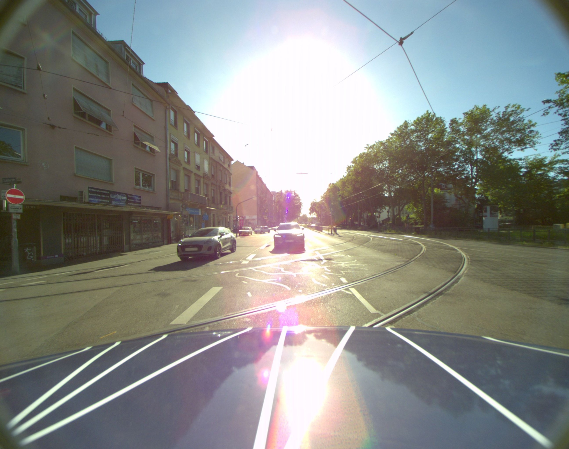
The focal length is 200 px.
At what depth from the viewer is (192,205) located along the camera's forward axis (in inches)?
904

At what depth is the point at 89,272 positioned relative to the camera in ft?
27.3

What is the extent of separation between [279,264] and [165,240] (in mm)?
14456

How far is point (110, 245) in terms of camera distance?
1436 cm

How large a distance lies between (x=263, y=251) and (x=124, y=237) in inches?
381

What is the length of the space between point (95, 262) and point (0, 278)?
121 inches

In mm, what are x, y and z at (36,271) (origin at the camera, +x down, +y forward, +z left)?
(1949, 8769, 10914)

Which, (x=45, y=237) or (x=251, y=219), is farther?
(x=251, y=219)

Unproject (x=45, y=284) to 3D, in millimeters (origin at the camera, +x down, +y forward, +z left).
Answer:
(1825, 6265, 7527)

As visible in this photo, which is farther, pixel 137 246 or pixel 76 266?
pixel 137 246

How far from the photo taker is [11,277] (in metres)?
7.80

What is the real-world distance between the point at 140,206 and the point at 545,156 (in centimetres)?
6350

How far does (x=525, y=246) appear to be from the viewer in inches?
444

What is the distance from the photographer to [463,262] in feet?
24.3

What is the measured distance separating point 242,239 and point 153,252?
497 inches

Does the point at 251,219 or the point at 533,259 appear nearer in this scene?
the point at 533,259

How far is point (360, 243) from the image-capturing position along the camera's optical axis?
15.0 m

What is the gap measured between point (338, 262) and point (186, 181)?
66.3 feet

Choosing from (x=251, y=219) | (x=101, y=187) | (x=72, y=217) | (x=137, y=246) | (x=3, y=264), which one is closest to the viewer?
(x=3, y=264)

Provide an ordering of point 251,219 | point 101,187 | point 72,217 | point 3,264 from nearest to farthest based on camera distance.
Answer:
point 3,264, point 72,217, point 101,187, point 251,219

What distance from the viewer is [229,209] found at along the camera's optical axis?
32805 millimetres

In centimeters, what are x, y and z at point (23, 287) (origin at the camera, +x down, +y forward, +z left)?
(182, 603, 790)

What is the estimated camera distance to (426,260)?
7777 mm
